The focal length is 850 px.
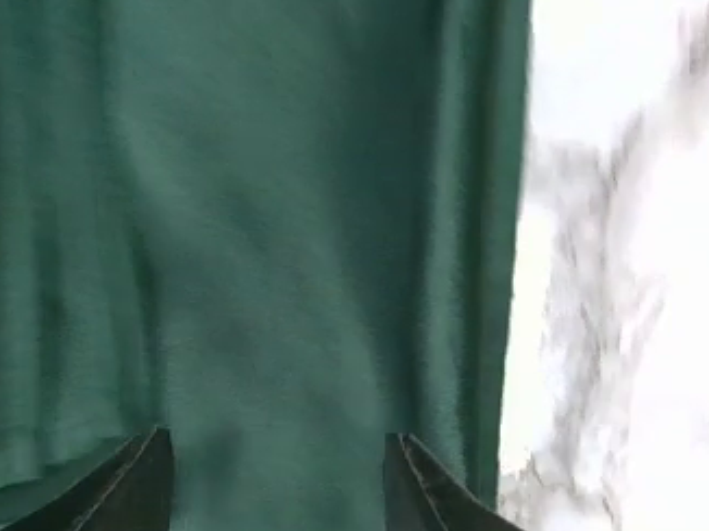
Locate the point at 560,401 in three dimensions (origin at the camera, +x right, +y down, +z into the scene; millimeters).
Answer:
(48, 32, 199)

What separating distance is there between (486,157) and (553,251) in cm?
2.6

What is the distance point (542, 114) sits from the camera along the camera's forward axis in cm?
19.2

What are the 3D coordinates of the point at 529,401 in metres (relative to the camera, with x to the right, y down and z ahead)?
(0.041, 0.032, 0.199)

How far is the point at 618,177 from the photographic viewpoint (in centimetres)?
19.4

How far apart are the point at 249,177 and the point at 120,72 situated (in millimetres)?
35

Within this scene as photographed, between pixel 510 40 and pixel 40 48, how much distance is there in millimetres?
101

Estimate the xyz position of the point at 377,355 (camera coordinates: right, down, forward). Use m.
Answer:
(0.005, 0.021, 0.194)

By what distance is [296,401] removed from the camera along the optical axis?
19.4 cm

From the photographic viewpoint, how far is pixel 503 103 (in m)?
0.19

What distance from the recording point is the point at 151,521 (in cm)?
12.0

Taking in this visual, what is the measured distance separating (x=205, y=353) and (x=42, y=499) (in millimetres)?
53

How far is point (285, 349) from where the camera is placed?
193mm

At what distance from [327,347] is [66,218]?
0.07m

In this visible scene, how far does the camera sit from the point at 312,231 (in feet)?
0.63

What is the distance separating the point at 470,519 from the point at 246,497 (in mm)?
106

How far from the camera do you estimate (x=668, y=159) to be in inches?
7.65

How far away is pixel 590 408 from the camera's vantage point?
19.9 cm
